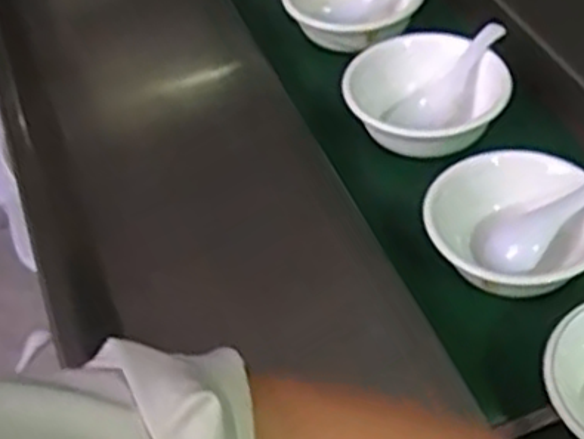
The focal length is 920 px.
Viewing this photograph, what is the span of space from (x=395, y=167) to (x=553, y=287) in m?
0.16

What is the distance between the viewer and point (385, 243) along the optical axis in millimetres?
640

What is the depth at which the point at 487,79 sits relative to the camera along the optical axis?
66.9cm

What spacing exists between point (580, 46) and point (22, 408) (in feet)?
2.25

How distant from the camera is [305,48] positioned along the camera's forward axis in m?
0.75

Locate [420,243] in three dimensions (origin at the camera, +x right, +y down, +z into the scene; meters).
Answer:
(0.086, 0.016, 0.615)

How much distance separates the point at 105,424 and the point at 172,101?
135.4cm

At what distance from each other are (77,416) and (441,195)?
37.6 cm

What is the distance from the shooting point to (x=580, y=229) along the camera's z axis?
0.55 metres

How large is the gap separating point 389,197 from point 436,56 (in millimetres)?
117

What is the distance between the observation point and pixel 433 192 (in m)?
0.57

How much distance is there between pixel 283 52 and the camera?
0.76 metres

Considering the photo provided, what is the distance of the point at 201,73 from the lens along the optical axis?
1.50 meters

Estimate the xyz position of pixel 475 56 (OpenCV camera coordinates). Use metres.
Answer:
(0.133, -0.117, 0.665)

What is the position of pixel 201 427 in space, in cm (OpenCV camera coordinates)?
(-2.3, 5.4, 23.6)

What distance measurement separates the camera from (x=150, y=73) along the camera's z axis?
153.2cm

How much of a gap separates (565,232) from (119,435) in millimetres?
379

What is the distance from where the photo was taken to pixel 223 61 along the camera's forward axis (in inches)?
58.20
